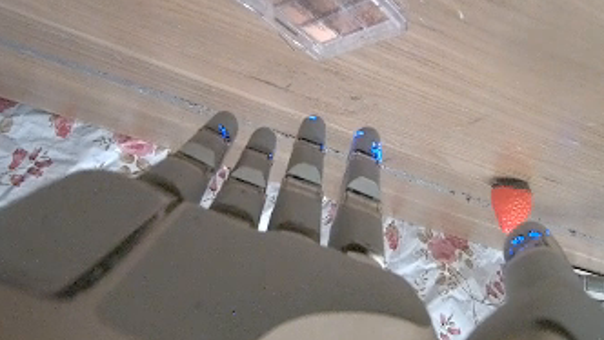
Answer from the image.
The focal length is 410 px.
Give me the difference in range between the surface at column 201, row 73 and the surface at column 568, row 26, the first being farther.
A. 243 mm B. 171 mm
B.
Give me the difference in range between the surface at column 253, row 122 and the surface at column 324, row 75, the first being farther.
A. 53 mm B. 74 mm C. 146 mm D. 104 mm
C.
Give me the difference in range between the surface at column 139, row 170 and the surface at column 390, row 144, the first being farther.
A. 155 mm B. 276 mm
B.
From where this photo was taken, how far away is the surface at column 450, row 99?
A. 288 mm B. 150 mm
A.
